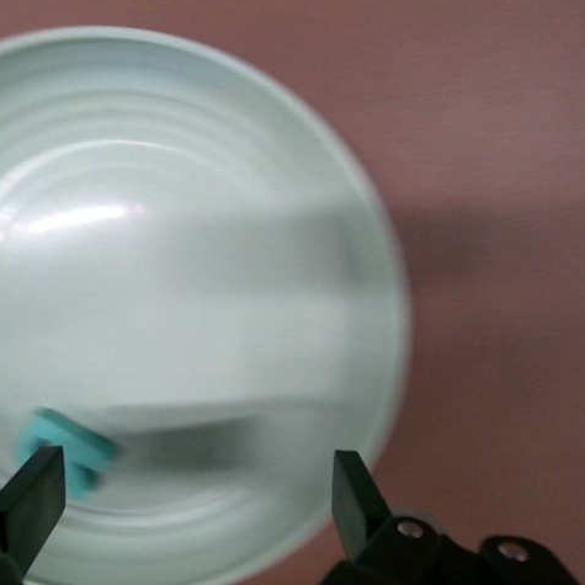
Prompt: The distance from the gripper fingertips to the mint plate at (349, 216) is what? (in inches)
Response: 4.0

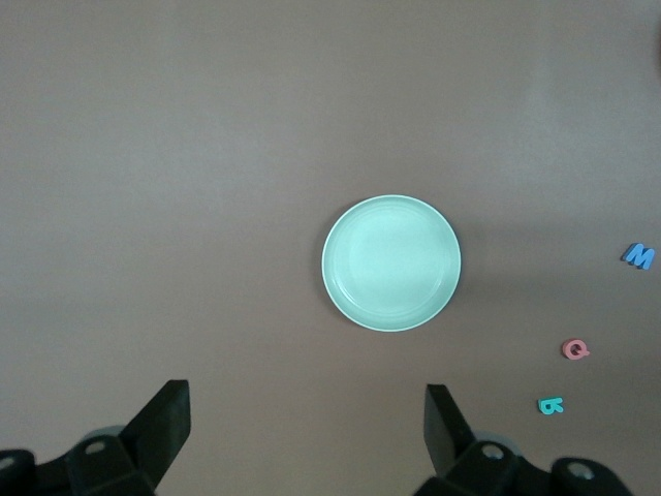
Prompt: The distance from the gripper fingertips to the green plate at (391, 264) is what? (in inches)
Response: 17.5

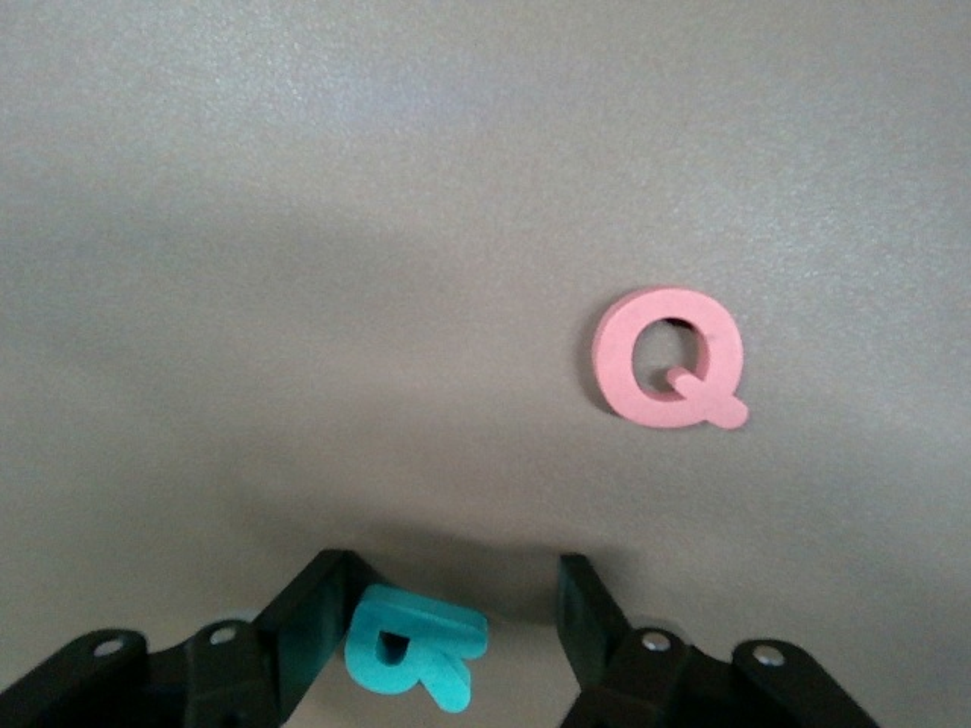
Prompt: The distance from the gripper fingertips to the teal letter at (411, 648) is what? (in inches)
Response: 0.9

